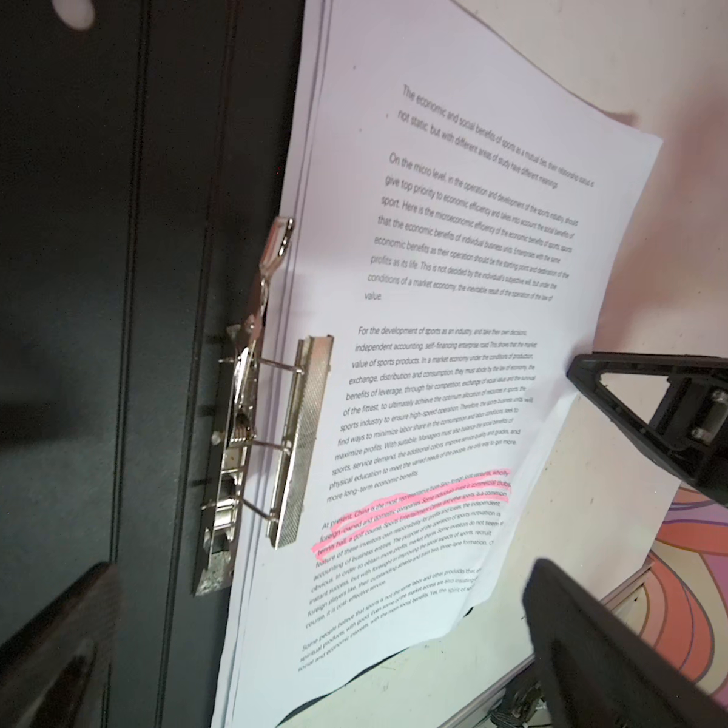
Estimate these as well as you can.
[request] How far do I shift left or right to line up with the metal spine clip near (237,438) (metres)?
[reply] left: 0.024
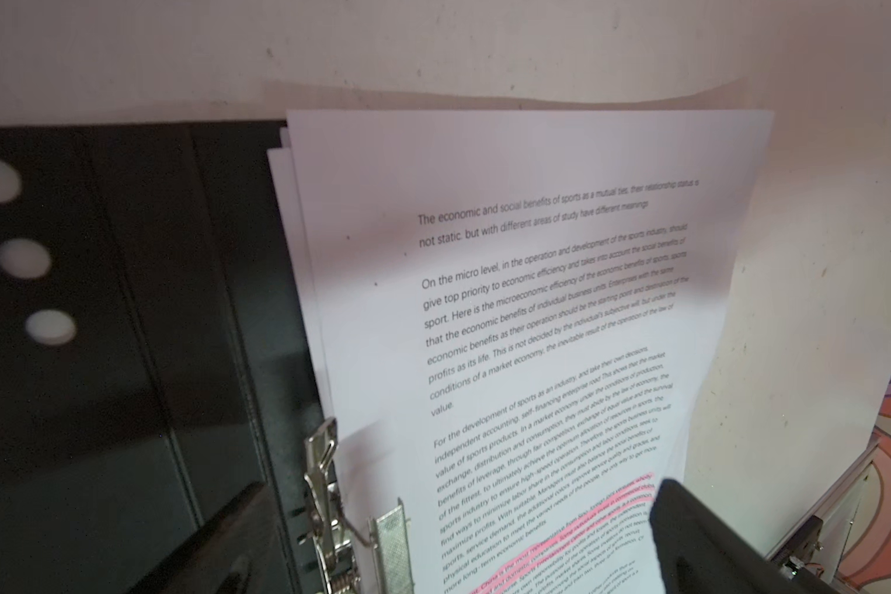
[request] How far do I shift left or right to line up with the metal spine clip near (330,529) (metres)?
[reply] left: 0.041
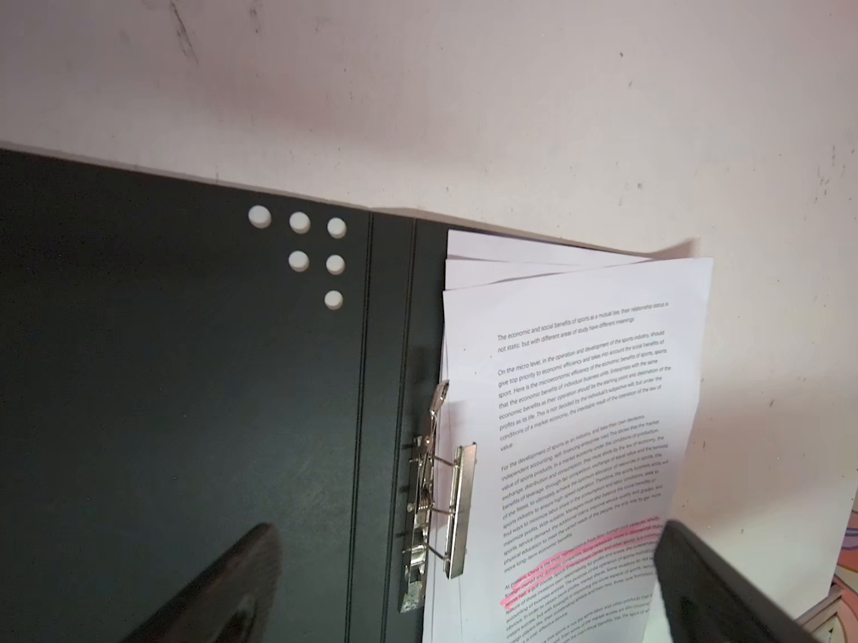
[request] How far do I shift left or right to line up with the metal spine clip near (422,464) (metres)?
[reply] left: 0.018
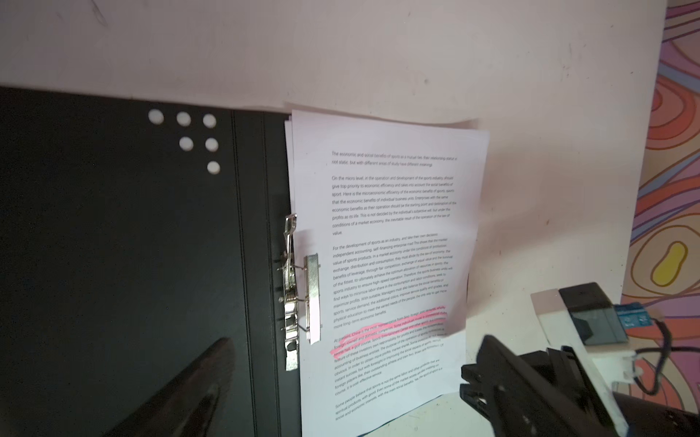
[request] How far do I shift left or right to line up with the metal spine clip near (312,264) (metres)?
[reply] left: 0.028
